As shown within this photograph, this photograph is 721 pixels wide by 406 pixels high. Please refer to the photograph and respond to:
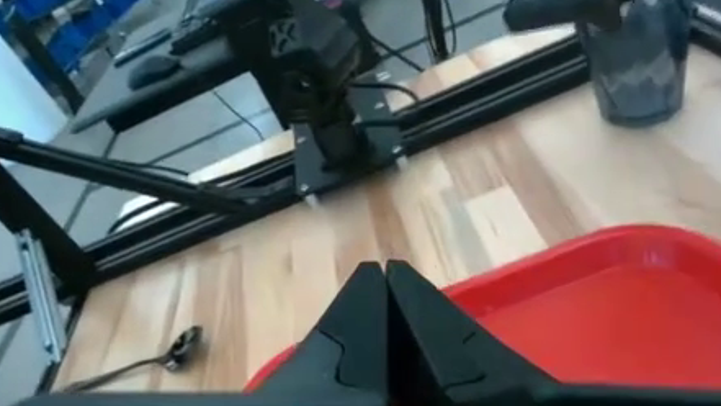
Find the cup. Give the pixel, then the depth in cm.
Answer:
(640, 63), 45.1 cm

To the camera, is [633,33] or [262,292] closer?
[633,33]

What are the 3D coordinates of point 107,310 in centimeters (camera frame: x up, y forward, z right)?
(-12.2, 58.3, -28.9)

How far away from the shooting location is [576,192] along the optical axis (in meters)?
0.454

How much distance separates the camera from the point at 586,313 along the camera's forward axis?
364 mm

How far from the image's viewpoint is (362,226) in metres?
0.526

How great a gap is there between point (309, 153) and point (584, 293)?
350mm

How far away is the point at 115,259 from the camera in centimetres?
62.8

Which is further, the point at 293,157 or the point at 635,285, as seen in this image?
the point at 293,157

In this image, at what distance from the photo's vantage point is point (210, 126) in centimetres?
283.6

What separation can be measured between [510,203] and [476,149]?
0.313 ft

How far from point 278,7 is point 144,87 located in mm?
595

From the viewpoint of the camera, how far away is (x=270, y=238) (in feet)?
1.866

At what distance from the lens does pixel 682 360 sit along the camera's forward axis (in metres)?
0.319

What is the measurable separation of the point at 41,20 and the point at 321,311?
16.474ft

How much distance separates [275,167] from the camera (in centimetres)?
65.3

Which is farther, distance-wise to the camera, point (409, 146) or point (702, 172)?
point (409, 146)

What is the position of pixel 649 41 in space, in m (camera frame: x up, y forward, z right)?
(0.130, 0.438, 0.231)
